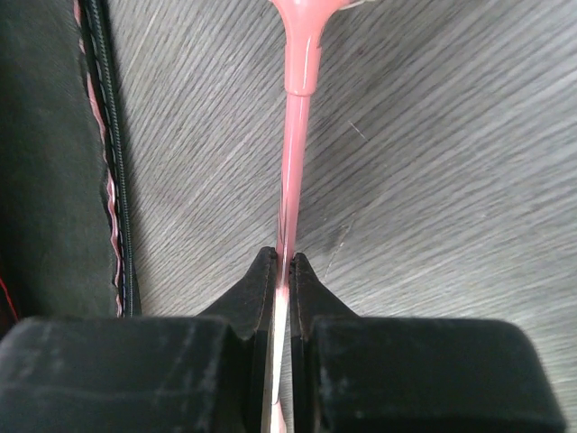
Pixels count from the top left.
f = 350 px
distance camera the surface at x=52, y=20
A: 0.013 metres
B: 0.132 metres
C: 0.028 metres
D: 0.060 metres
B
How far is the surface at x=369, y=181 from me, looking through this camera?
A: 0.127 metres
B: 0.027 metres
C: 0.058 metres
D: 0.278 metres
A
Estimate the extra distance from the camera to the surface at x=150, y=264 compared with the surface at x=183, y=197.
A: 0.072 metres
B: 0.018 metres
C: 0.045 metres
D: 0.028 metres
C
The surface at x=125, y=61 or the surface at x=334, y=298, which one's closer?
A: the surface at x=125, y=61
B: the surface at x=334, y=298
B
depth from camera for the surface at x=258, y=89
A: 0.125 metres
B: 0.250 metres
A
